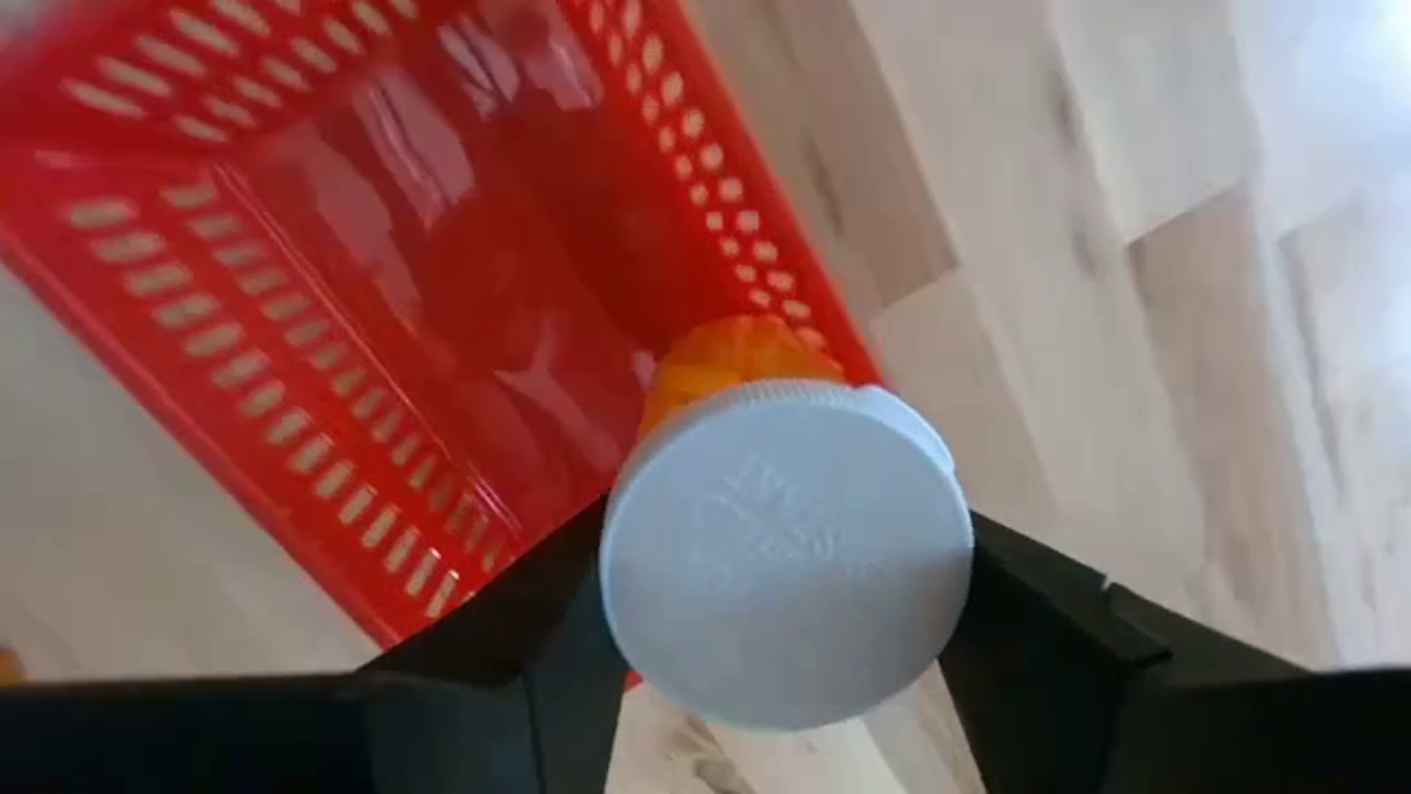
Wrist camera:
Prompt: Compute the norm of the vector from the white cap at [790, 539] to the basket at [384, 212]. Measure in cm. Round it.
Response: approximately 14 centimetres

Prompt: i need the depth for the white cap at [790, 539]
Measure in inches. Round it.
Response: approximately 3 inches

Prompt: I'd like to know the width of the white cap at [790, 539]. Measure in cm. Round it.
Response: approximately 4 centimetres

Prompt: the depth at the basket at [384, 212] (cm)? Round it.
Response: approximately 17 centimetres

